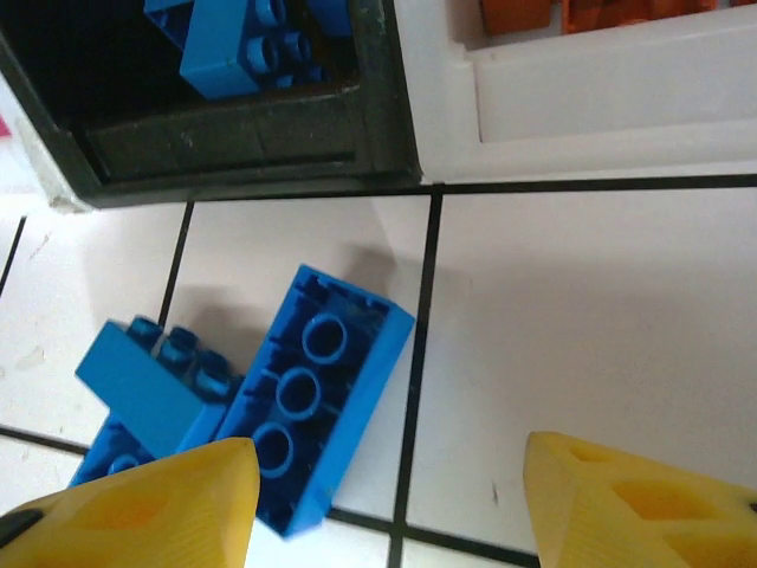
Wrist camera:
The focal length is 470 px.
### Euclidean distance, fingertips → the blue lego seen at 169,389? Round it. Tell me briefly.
About 3 inches from the blue lego seen at 169,389.

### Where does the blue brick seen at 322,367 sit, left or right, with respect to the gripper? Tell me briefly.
Left for the blue brick seen at 322,367.

